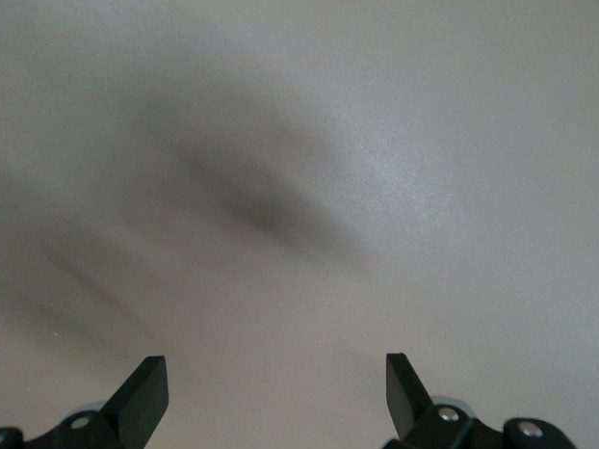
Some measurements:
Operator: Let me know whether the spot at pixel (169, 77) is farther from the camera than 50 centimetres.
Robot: No.
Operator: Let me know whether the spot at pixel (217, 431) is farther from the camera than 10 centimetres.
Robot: Yes.
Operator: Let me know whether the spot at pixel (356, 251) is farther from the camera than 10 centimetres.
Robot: Yes.
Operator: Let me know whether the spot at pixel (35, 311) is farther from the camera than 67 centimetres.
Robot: No.
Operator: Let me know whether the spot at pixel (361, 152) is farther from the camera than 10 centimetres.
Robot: Yes.
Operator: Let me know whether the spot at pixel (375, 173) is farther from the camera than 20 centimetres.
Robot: Yes.
